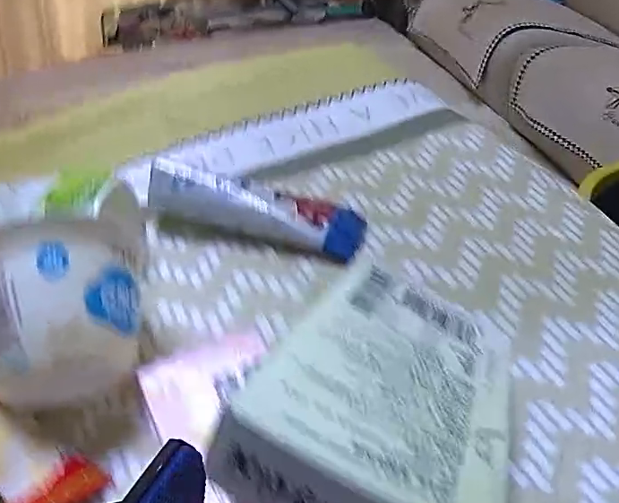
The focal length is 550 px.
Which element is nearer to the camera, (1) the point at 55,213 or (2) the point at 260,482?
(2) the point at 260,482

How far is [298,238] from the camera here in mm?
299

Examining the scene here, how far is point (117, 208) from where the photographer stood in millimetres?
263

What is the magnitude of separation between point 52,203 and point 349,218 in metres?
0.161

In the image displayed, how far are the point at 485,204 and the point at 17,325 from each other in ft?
0.901

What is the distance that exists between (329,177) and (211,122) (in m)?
0.112

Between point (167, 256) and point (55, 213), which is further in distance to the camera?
point (167, 256)

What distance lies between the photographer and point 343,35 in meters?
2.282

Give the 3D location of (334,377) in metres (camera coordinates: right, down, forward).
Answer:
(0.007, 0.035, 0.152)

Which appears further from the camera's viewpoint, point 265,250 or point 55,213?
point 265,250

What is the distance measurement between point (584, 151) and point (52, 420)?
1.297 metres

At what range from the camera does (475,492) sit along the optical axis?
5.15 inches

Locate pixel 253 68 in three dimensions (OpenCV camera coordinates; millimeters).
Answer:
(-53, -157, 459)

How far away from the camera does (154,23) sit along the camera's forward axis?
2417 mm

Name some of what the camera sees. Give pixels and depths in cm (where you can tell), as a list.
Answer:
- table [606,315]: 25.9 cm
- barcode [436,319]

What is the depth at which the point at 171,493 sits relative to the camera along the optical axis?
0.317 ft

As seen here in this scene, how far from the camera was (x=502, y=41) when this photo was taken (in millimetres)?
1531

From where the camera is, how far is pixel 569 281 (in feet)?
0.919
